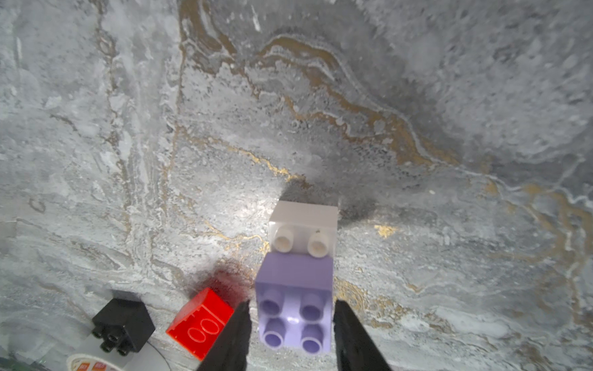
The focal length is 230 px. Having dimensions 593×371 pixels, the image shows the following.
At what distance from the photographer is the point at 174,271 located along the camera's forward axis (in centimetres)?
16.1

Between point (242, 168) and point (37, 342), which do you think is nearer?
point (242, 168)

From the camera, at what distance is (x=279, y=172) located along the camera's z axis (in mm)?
115

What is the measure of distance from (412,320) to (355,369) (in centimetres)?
8.9

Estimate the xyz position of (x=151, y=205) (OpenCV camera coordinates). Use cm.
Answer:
(-9.1, 1.2, 14.0)

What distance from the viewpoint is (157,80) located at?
0.357ft

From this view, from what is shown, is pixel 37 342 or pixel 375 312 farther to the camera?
pixel 37 342

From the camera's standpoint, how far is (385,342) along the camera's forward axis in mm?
148

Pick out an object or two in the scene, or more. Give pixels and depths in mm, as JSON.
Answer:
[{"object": "lilac brick", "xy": [292, 321], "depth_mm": 88}]

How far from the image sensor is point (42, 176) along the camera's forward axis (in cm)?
14.9

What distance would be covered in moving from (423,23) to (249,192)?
101 mm

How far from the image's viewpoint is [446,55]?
0.277 ft

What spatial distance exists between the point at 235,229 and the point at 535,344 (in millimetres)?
179

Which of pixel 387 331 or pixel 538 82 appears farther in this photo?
pixel 387 331

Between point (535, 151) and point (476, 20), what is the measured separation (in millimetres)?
54

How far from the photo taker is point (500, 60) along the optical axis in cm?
8.2

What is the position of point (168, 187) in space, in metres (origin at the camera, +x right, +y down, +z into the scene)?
(-0.075, 0.001, 0.132)

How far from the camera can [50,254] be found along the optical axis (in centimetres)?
18.2
